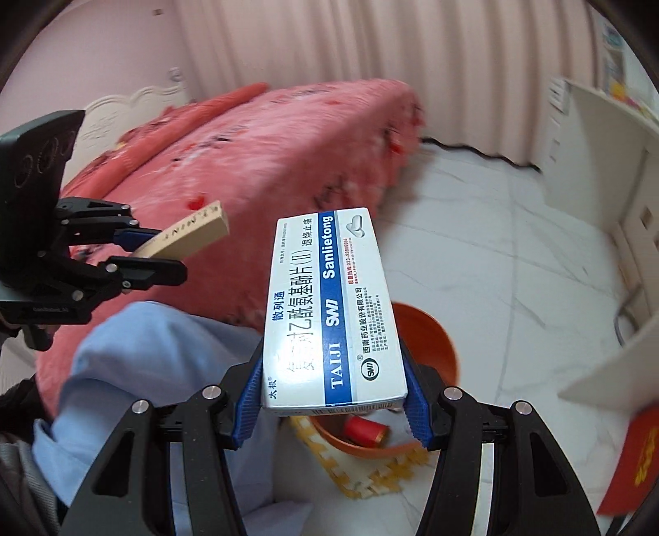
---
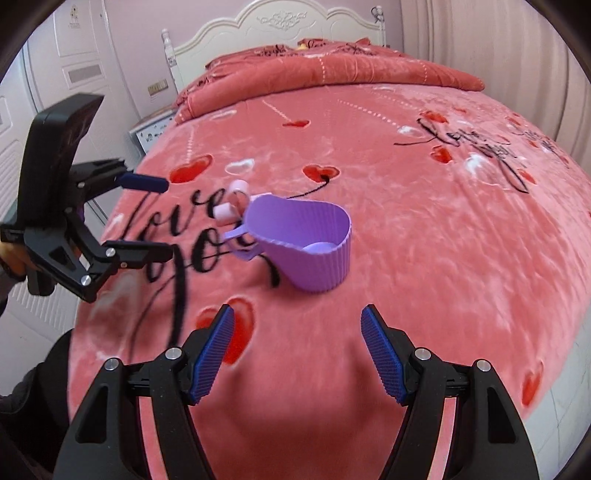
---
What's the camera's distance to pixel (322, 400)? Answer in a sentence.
From the look of it, pixel (322, 400) is 12.6 cm from the camera.
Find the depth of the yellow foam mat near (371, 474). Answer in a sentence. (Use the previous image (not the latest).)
The yellow foam mat near (371, 474) sits 42.4 cm from the camera.
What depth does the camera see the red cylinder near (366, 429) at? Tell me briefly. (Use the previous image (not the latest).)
The depth at the red cylinder near (366, 429) is 44.6 cm.
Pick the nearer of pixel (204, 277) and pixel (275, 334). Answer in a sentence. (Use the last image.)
Of pixel (204, 277) and pixel (275, 334), the one in front from the camera's view is pixel (275, 334).
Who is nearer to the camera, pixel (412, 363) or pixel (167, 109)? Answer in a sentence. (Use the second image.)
Comparing pixel (412, 363) and pixel (167, 109), the smaller distance from the camera belongs to pixel (412, 363).
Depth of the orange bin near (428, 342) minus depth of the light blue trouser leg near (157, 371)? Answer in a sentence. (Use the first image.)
The distance from the camera to the orange bin near (428, 342) minus the distance to the light blue trouser leg near (157, 371) comes out to 14.5 cm.
